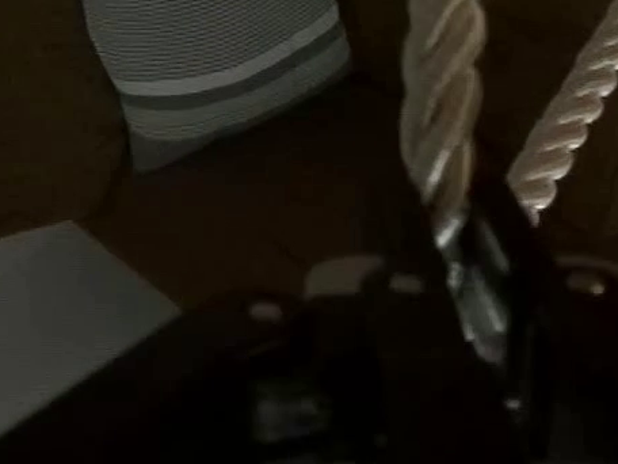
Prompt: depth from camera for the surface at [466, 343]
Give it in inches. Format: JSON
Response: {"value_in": 4.4}

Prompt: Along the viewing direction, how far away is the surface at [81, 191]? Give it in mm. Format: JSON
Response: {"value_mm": 1205}

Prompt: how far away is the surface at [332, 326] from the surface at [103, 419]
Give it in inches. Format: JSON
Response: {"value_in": 1.4}

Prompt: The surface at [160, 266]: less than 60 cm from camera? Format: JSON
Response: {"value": false}

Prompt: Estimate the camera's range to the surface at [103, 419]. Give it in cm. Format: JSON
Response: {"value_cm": 10.2}

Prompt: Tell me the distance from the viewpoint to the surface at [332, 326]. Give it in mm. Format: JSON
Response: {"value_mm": 129}

